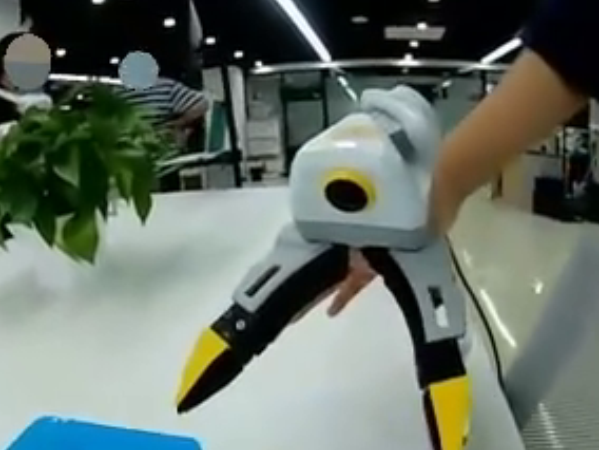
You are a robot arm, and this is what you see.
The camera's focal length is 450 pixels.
In this image, the spot at pixel (x=446, y=24) is behind the spot at pixel (x=547, y=132) by roughly 4.84 m.
The spot at pixel (x=437, y=377) appears at a camera distance of 0.20 m.
The straight-line distance between the spot at pixel (x=547, y=132) and the spot at pixel (x=568, y=231) is 5.12 m.
